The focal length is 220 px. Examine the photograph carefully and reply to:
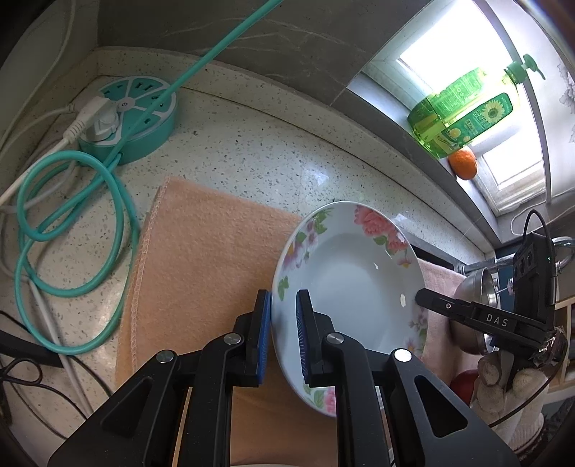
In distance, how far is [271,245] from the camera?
170 mm

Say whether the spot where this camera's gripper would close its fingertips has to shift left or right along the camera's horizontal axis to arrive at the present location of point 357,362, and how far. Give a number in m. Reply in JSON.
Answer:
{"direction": "right", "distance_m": 0.025}

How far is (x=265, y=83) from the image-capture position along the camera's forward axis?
218 mm

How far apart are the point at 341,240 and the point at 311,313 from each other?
9.9 centimetres

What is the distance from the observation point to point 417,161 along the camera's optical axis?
1.020 feet

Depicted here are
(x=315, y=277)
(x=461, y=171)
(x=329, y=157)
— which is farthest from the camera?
(x=461, y=171)

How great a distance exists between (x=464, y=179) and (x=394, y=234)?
313mm

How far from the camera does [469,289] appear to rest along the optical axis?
0.232 meters

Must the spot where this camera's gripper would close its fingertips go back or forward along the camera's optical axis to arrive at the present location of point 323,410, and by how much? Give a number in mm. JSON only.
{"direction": "back", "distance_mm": 23}

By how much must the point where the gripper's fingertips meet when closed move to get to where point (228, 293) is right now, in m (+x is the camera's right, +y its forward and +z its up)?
(-0.037, 0.012, -0.002)

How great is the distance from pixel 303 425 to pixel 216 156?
263 millimetres

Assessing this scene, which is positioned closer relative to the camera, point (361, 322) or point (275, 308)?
point (275, 308)

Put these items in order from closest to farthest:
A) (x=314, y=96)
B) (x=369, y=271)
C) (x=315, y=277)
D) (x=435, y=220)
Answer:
(x=315, y=277), (x=369, y=271), (x=314, y=96), (x=435, y=220)

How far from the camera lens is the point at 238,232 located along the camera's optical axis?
161 mm

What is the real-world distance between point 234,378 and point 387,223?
184mm

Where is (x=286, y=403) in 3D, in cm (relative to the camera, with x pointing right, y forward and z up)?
(0.3, 13.2, -12.3)

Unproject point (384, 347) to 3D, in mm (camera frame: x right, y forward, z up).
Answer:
(99, 181, -107)

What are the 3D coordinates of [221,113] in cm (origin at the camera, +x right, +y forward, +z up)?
(-7.6, 23.2, 15.3)

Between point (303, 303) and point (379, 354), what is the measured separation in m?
0.046

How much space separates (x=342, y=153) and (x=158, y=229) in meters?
0.274

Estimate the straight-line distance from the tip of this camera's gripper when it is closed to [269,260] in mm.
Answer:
40

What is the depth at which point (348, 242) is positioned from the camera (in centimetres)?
18.7

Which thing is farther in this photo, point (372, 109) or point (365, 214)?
point (372, 109)

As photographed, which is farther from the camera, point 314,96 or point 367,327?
point 314,96

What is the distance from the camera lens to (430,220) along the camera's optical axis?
0.381 m

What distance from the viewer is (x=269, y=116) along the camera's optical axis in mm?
264

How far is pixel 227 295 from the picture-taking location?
0.466 ft
